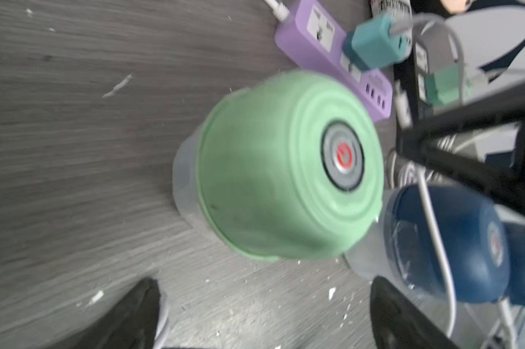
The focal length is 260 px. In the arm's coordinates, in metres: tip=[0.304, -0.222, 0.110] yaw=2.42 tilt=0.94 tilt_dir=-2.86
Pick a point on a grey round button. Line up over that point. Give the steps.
Grey round button: at (341, 144)
Going straight down, the gripper lands at: (173, 265)
Error right in the image ≈ 0.023 m
Error up in the image ≈ 0.052 m
Image right, in the arm's axes = (cos(yaw), sin(yaw)) = (cos(2.42), sin(2.42)) = (-0.751, 0.661)
Image up, in the arm's axes = (-sin(yaw), cos(yaw)) = (-0.661, -0.751)
Move = error right * image right + error up * image up = 0.023 * (-0.751, 0.661) + 0.052 * (-0.661, -0.751) = (-0.052, -0.024) m
New position = tip + move = (0.304, -0.222) + (-0.052, -0.024) = (0.252, -0.246) m
Distance to move = sqrt((-0.052)^2 + (-0.024)^2) = 0.057 m
Lined up before the move (within 0.02 m)? 0.057 >= 0.02, so no
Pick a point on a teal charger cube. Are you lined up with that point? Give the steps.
Teal charger cube: at (374, 49)
Going straight down, the gripper lands at: (173, 265)
Error right in the image ≈ 0.155 m
Error up in the image ≈ 0.175 m
Image right, in the arm's axes = (cos(yaw), sin(yaw)) = (cos(2.42), sin(2.42)) = (-0.751, 0.661)
Image up, in the arm's axes = (-sin(yaw), cos(yaw)) = (-0.661, -0.751)
Move = error right * image right + error up * image up = 0.155 * (-0.751, 0.661) + 0.175 * (-0.661, -0.751) = (-0.232, -0.029) m
New position = tip + move = (0.304, -0.222) + (-0.232, -0.029) = (0.072, -0.251) m
Distance to move = sqrt((-0.232)^2 + (-0.029)^2) = 0.234 m
Lined up (within 0.02 m)? 0.234 >= 0.02, so no
